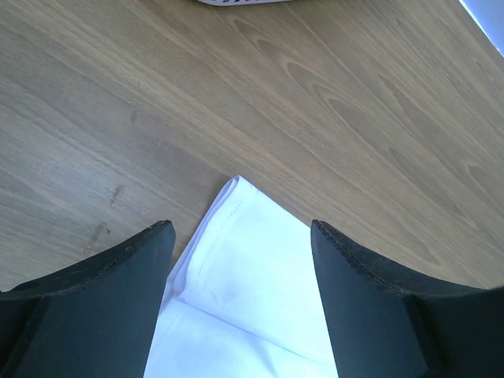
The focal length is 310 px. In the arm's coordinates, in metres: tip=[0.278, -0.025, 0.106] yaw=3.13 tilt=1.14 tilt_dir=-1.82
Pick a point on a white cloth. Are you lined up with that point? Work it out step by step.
White cloth: at (242, 314)
Where the gripper would land, going straight down: (189, 237)
Gap right in the image ~ 0.043 m
Gap up in the image ~ -0.061 m
Image right, in the arm's axes = (cos(yaw), sin(yaw)) = (cos(3.13), sin(3.13)) = (-1.000, 0.012)
Image up, in the arm's axes = (-sin(yaw), cos(yaw)) = (-0.012, -1.000)
Move = gap right * image right + gap up * image up = 0.043 * (-1.000, 0.012) + (-0.061) * (-0.012, -1.000) = (-0.042, 0.062) m
New position = tip + move = (0.278, -0.025) + (-0.042, 0.062) = (0.236, 0.037) m
Distance to move = sqrt((-0.042)**2 + 0.062**2) = 0.075 m
Lined up (within 0.02 m)? 0.075 >= 0.02, so no
